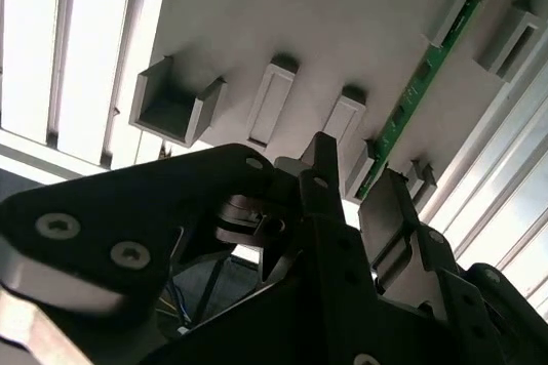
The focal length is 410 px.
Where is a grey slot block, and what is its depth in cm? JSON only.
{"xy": [520, 30], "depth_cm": 21.4}
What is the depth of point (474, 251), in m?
0.33
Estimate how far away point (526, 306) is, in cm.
11.6
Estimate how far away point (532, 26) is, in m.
0.21
